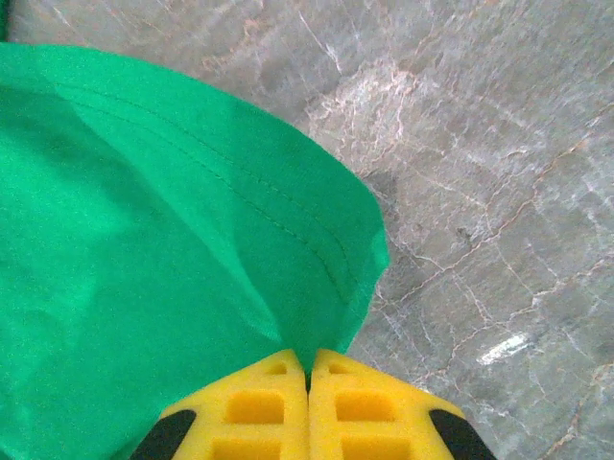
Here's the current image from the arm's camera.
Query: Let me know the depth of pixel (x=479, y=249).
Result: It's 153 millimetres away.
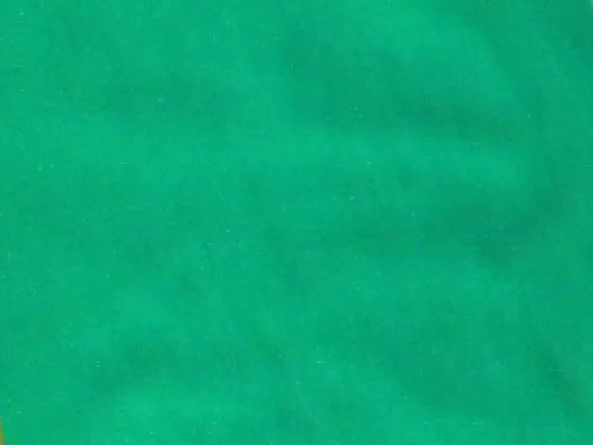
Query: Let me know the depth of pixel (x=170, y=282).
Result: It's 217 millimetres away.
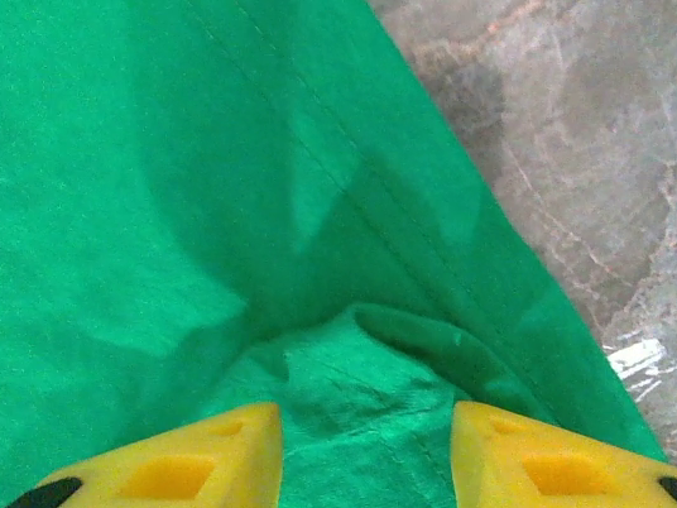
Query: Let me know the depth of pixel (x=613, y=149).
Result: It's 84 millimetres away.
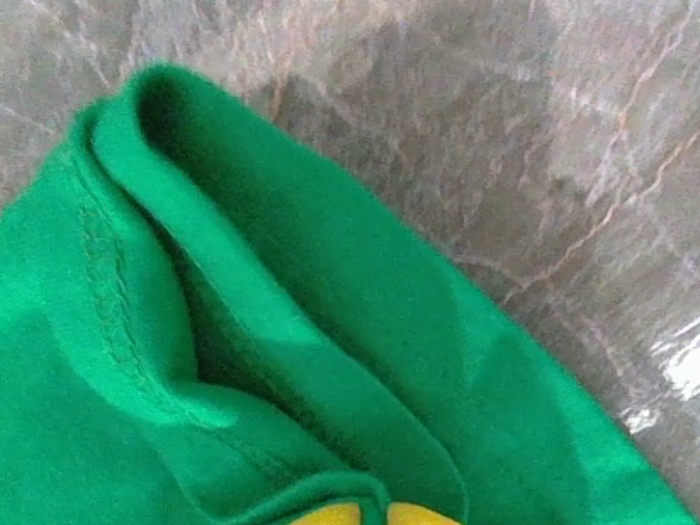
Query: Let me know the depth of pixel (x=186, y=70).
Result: It's 100 millimetres away.
